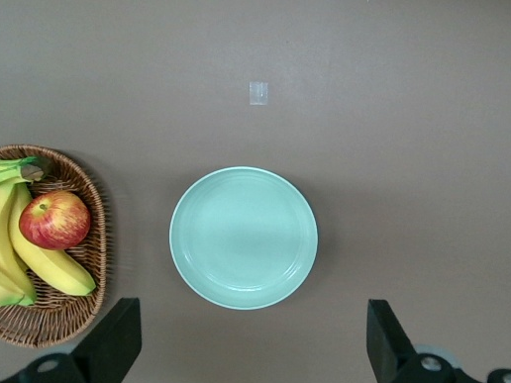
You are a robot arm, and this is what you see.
For this image, determine the depth of the plate at column 244, row 232. Use inches. Return JSON.
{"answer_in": 20.8}
How far forward until the jaws are level with the red-yellow apple in inches? Return JSON.
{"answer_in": 11.7}
